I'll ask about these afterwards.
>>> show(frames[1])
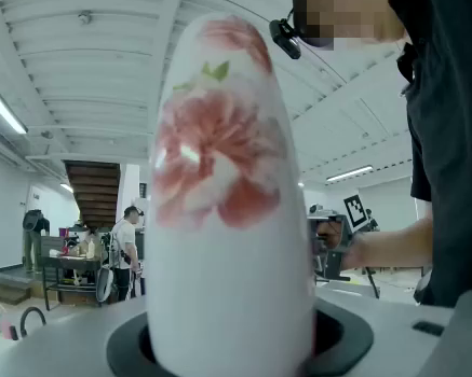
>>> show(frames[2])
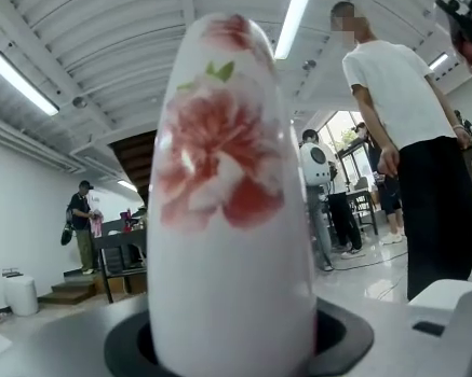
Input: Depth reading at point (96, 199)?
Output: 3.63 metres
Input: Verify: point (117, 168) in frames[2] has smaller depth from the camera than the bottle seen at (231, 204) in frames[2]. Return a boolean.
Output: false
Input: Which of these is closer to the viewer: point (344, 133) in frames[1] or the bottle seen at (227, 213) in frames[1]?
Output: the bottle seen at (227, 213) in frames[1]
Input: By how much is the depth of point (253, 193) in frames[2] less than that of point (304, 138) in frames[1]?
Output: 2.69 metres
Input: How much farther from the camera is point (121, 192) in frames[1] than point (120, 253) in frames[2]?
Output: 0.78 metres
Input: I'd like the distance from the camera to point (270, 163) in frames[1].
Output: 0.07 metres
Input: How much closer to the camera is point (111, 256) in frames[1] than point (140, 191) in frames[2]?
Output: 2.15 metres
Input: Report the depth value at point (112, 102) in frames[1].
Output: 1.78 metres
